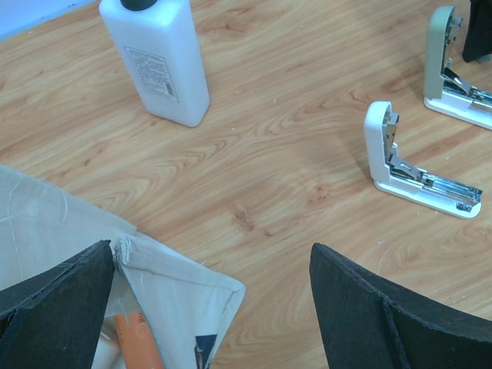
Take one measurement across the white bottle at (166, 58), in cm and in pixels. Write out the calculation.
True span: about 7.9 cm
Edge pixels: (127, 68), (200, 51)
Apparent span = sqrt((200 - 127)^2 + (68 - 51)^2) = 75 px
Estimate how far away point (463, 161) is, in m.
0.401
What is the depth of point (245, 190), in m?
0.421
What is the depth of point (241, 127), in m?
0.450
